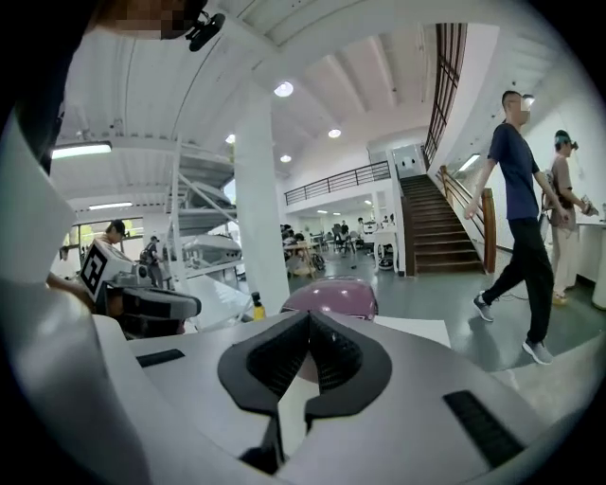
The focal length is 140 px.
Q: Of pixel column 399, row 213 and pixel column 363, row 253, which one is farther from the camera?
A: Pixel column 363, row 253
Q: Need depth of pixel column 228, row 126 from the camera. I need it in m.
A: 1.31 m
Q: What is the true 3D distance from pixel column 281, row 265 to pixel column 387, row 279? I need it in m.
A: 1.87 m
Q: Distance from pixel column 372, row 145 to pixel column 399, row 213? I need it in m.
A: 5.72 m
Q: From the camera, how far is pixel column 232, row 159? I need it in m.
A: 1.08 m
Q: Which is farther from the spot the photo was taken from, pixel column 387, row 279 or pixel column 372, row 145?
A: Pixel column 372, row 145
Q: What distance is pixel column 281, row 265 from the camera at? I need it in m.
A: 1.11 m
